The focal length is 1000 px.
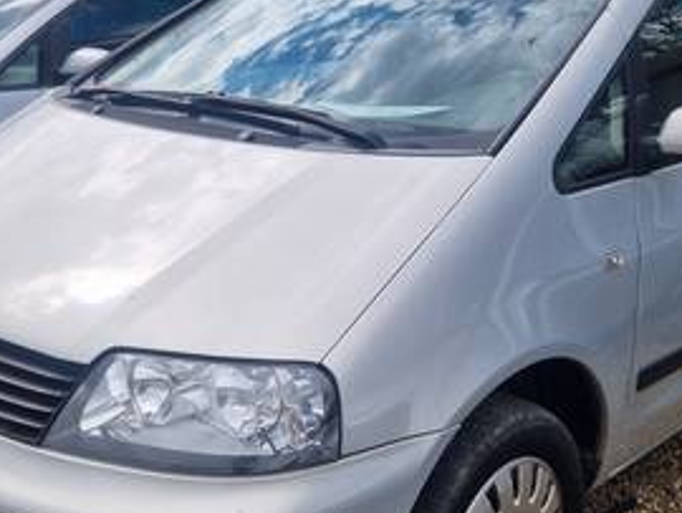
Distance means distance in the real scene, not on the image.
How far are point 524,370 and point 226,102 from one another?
0.95 m

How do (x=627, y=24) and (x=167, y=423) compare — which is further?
(x=627, y=24)

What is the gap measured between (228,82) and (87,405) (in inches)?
42.1

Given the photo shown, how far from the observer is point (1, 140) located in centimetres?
259

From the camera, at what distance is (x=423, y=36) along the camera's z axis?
2455mm

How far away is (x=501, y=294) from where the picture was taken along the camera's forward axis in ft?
6.40

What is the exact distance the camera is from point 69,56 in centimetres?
382

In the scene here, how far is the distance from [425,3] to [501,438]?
1.17 metres

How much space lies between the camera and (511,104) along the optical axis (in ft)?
7.13

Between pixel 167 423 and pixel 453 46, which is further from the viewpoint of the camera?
pixel 453 46

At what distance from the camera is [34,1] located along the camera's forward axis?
4311 mm

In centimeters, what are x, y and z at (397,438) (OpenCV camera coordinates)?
(10, 32, 177)

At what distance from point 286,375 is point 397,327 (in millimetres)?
219

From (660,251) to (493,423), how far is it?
68cm

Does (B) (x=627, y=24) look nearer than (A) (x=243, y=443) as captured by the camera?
No

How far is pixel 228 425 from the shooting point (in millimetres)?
1695

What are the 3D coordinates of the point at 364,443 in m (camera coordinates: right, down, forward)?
(0.04, 0.32, 1.73)

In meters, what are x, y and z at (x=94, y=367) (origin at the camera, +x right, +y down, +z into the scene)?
(-0.43, 0.19, 1.74)

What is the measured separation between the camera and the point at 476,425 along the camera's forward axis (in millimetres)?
1966

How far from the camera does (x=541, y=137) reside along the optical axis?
2086 millimetres

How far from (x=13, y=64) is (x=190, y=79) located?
5.56 feet
